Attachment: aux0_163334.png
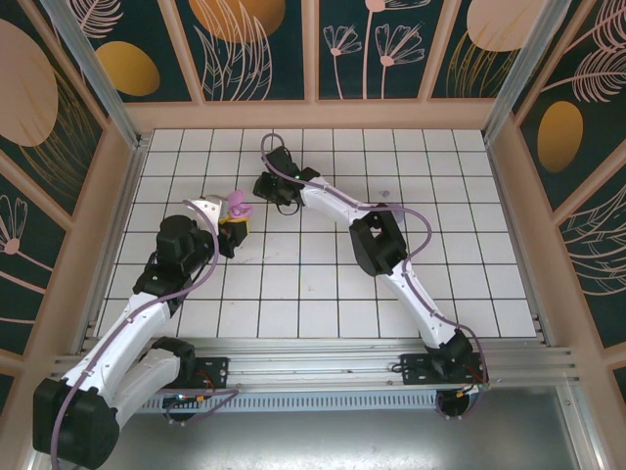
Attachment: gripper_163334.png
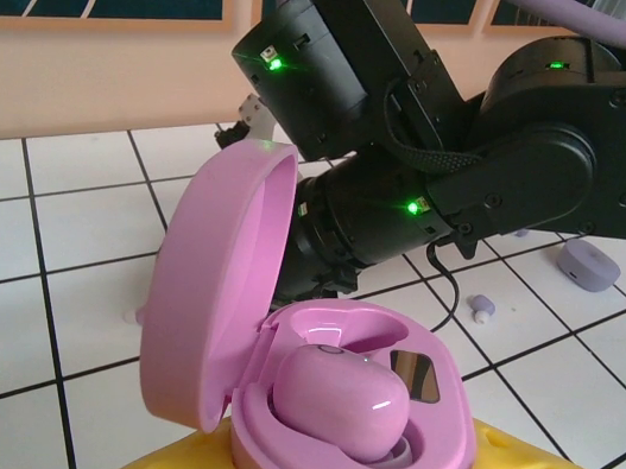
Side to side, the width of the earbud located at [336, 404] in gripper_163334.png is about 14 millimeters.
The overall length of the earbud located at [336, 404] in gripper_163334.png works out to 20 millimeters.
